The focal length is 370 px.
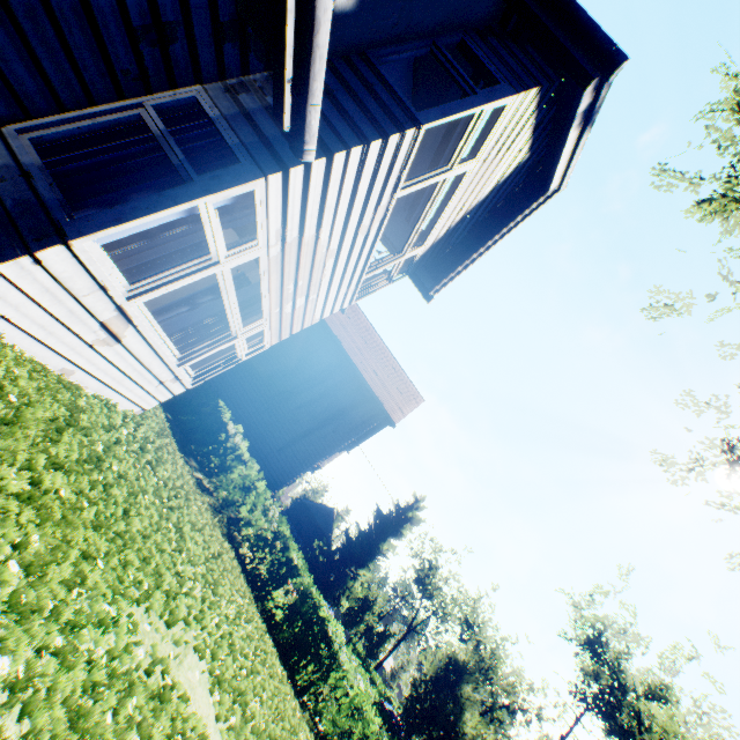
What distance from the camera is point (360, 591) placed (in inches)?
1330

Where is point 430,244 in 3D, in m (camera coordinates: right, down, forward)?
(1.23, -2.55, 7.51)

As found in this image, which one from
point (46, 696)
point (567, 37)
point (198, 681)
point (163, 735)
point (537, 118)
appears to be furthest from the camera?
point (537, 118)

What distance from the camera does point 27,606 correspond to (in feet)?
6.89

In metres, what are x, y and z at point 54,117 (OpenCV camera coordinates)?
(-2.57, -2.06, 3.01)

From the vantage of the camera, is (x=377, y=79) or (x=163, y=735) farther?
(x=377, y=79)

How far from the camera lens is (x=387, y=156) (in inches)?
163

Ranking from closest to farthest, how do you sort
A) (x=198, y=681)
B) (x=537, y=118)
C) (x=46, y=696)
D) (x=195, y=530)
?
(x=46, y=696)
(x=198, y=681)
(x=537, y=118)
(x=195, y=530)

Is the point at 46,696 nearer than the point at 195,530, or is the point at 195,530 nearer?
the point at 46,696

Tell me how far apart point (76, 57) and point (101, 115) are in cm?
42

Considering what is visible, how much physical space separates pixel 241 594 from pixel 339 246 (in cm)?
744

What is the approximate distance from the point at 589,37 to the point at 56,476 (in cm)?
680

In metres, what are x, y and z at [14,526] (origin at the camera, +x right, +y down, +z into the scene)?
(-2.19, 0.97, 2.28)

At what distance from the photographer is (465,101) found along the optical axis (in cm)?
431

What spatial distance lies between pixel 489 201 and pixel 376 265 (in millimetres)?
2704

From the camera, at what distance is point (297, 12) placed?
2.16 meters

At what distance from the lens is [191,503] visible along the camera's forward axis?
7352mm

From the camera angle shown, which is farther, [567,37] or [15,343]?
[567,37]

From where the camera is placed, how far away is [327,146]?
3617 millimetres

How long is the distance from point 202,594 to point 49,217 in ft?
16.6

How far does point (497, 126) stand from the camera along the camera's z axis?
4.97 m

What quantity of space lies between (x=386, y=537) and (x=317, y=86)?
37.5 metres

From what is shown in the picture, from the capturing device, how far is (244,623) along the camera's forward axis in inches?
285
